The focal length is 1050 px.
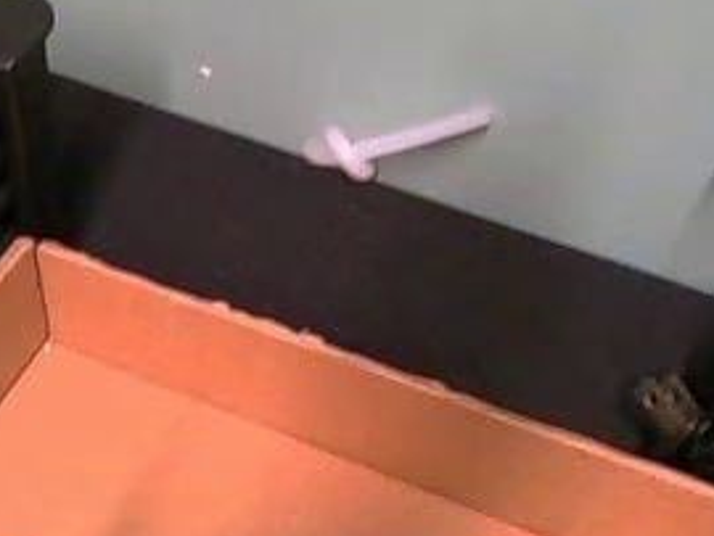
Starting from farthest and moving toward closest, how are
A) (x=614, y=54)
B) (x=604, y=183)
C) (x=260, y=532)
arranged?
(x=604, y=183) > (x=614, y=54) > (x=260, y=532)

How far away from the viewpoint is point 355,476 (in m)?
0.279

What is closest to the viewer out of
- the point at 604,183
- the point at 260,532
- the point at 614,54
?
the point at 260,532

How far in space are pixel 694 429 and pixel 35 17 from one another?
0.640ft

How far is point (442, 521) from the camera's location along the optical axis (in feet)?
0.896

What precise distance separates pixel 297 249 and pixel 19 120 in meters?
0.108

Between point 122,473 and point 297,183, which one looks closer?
point 122,473

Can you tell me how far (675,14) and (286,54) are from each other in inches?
4.72

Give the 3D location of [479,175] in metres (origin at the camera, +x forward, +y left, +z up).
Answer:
(0.351, -0.039, 0.030)

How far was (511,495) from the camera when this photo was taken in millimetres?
268

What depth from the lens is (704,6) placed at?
28.7 cm

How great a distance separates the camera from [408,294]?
1.075ft

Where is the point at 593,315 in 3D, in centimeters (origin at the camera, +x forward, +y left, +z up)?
(33.0, -7.1, -1.5)

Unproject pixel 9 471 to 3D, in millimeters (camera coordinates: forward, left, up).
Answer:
(264, 91, -54)

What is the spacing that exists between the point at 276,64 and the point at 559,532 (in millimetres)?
175

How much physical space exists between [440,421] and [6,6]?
0.496ft

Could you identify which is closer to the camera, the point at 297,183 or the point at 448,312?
the point at 448,312

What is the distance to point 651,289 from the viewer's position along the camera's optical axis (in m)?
0.341

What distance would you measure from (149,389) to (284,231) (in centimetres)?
7.7

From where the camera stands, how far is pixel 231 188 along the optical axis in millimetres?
351

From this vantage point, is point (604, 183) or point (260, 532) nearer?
point (260, 532)

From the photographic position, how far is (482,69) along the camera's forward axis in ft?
1.059

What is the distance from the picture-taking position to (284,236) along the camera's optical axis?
33.9 centimetres
